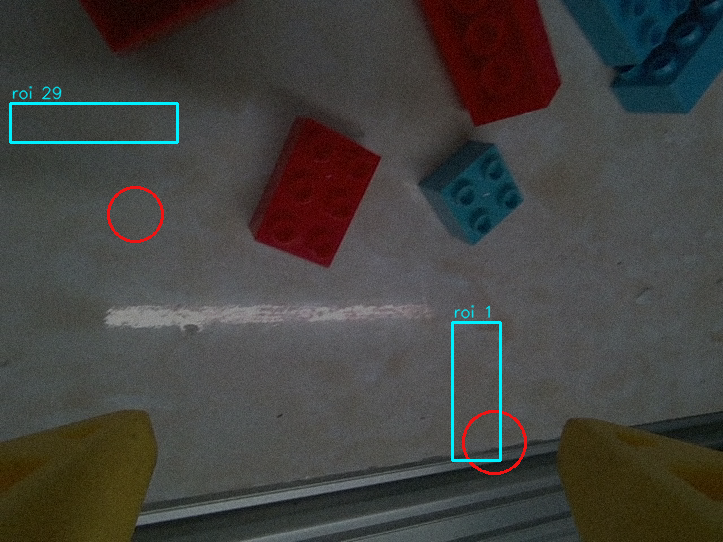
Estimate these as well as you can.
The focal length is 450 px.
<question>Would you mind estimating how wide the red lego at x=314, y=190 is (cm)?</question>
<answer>3.4</answer>
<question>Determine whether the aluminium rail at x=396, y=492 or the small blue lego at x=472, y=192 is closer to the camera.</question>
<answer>small blue lego</answer>
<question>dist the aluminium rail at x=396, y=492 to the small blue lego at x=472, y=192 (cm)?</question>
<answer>18.7</answer>
